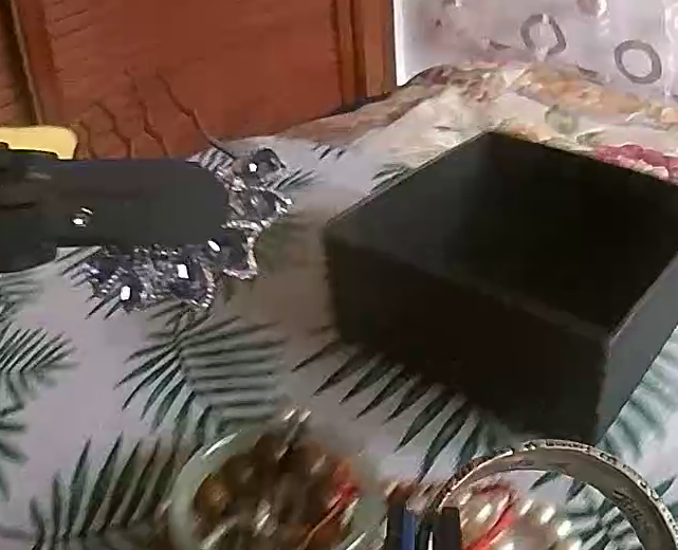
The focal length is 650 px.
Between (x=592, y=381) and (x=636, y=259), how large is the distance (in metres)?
0.114

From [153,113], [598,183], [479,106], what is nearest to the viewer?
[598,183]

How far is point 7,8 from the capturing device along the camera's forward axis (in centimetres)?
80.4

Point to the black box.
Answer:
(523, 276)

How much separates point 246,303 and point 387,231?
0.085m

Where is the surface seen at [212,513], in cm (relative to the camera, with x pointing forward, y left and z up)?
(20.6, 4.4, -7.9)

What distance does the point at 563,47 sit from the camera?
1985 mm

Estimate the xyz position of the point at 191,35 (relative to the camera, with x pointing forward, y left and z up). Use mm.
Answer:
(1061, 261, 418)

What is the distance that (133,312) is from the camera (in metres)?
0.334

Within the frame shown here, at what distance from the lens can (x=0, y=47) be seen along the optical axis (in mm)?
816

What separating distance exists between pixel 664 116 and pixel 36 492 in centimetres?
134.7

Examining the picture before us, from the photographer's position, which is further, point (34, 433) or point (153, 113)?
point (153, 113)

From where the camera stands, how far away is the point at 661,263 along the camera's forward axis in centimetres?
27.6

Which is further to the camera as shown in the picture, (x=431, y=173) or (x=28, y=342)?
(x=28, y=342)

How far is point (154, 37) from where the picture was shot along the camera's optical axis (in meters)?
1.003

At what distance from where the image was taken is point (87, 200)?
0.135 metres

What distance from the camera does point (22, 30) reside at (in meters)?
0.805

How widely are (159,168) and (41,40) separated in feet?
2.790
